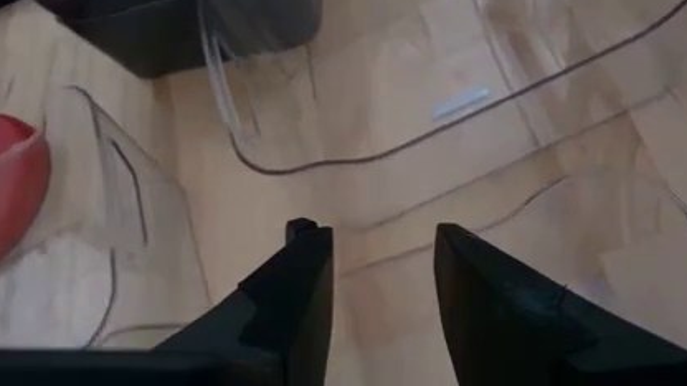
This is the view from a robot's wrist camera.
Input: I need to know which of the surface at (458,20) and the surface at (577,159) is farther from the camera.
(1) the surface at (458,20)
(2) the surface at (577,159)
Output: 1
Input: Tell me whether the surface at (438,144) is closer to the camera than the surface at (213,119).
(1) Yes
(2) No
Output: 1
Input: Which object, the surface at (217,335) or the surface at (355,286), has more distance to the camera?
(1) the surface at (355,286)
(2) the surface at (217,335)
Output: 1
